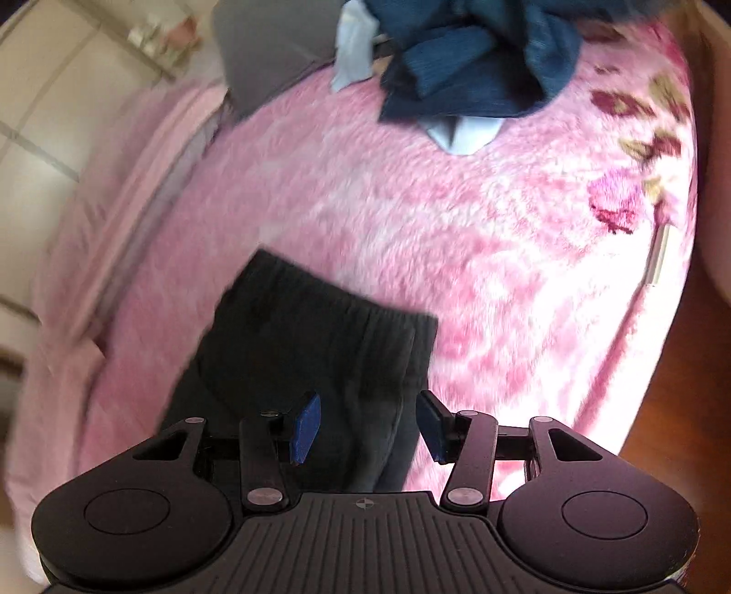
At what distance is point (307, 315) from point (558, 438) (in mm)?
171

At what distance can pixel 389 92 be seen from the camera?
34.5 cm

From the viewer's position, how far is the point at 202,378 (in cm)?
23.3

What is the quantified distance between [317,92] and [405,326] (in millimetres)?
531

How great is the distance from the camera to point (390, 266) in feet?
0.92

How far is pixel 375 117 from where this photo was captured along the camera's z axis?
15.19 inches

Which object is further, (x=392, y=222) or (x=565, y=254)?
(x=392, y=222)

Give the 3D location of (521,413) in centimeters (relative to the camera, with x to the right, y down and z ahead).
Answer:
(9.2, 5.6, 18.5)

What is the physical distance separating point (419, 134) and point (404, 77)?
2.97 inches

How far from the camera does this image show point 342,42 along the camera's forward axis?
43.5 centimetres

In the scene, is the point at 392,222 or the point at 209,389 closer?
the point at 209,389

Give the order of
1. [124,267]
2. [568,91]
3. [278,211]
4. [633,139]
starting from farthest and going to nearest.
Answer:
[124,267] → [278,211] → [568,91] → [633,139]

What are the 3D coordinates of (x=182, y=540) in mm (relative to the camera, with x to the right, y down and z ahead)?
(-31, 37, 42)

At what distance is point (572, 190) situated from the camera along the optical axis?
208mm

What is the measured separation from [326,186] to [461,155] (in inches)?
6.65

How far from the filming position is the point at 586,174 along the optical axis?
0.20 m

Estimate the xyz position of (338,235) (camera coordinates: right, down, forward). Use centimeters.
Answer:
(-2.9, -8.3, 33.5)

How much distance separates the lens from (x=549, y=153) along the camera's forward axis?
8.90 inches

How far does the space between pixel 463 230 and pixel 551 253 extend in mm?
73

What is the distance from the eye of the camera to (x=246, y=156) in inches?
22.32

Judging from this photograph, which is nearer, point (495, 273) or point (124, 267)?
point (495, 273)

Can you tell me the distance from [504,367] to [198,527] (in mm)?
193

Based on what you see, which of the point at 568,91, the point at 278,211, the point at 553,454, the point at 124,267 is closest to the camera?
the point at 553,454
